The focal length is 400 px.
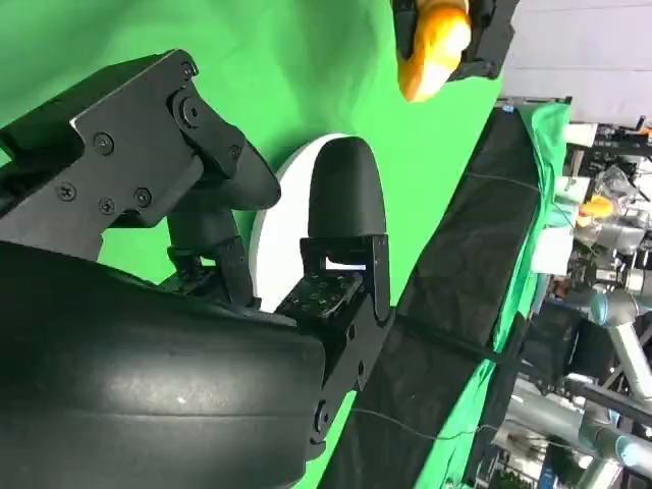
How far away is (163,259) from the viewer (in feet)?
0.813

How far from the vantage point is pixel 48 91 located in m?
0.170

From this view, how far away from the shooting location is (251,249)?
0.311 m

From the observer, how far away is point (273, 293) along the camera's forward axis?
340 millimetres
